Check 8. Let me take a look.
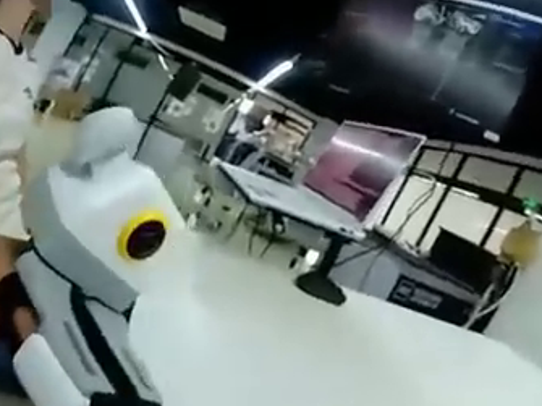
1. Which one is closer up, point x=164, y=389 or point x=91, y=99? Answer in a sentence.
The nearer one is point x=164, y=389.
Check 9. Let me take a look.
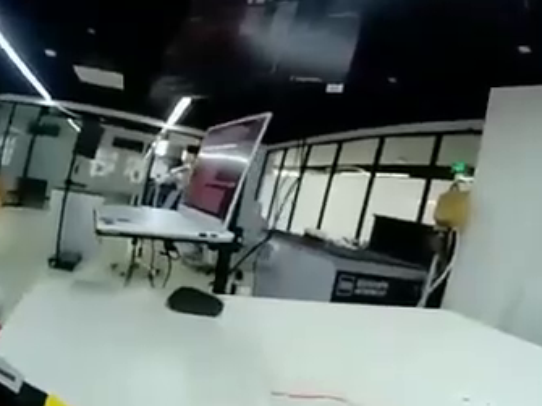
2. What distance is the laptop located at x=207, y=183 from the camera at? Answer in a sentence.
I'd estimate 31.1 inches.
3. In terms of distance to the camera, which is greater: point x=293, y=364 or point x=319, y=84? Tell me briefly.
Farther: point x=319, y=84
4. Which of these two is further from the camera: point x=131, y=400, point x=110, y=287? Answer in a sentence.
Point x=110, y=287 lies farther out.
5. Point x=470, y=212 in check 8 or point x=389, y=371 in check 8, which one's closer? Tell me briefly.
Point x=389, y=371 in check 8, it seems.
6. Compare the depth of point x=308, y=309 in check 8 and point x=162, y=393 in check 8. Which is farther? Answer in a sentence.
Point x=308, y=309 in check 8 is farther.
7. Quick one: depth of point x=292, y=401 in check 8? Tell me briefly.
Roughly 10.8 inches from the viewpoint.
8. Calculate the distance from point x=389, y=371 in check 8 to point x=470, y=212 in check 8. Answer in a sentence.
My estimate is 162.5 inches.
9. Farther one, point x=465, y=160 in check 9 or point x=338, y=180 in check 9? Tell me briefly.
Probably point x=338, y=180 in check 9.
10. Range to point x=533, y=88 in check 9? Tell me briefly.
87.3 inches or so.
